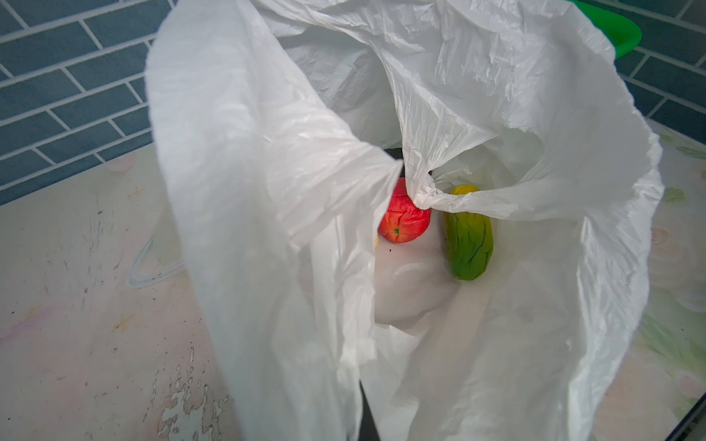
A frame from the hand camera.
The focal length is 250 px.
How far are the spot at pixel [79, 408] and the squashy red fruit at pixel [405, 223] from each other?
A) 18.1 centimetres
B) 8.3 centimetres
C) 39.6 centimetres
C
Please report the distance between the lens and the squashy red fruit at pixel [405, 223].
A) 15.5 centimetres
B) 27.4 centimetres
B
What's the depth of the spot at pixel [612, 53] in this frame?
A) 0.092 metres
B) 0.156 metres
B
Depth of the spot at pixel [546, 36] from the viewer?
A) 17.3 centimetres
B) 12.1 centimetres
A
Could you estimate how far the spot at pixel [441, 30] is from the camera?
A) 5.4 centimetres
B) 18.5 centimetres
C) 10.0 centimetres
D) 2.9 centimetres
B
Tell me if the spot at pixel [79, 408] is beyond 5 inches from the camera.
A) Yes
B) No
A
